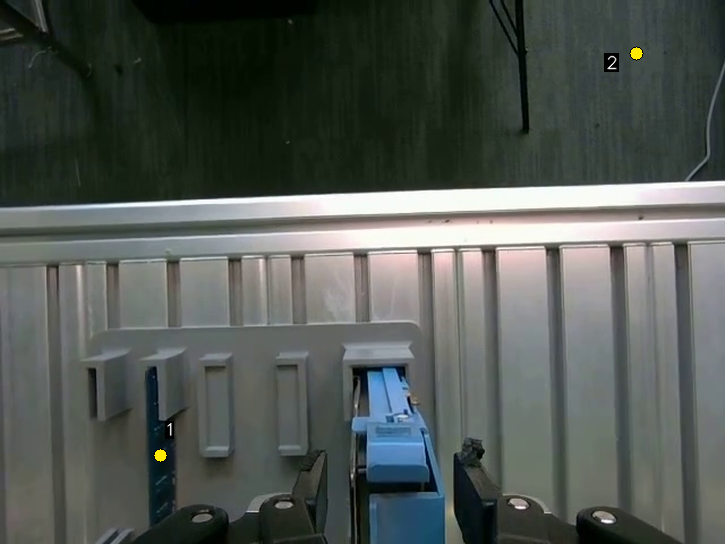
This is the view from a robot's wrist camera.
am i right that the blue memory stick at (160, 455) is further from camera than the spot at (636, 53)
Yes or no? No
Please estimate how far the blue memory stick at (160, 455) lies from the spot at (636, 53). About 134.9cm
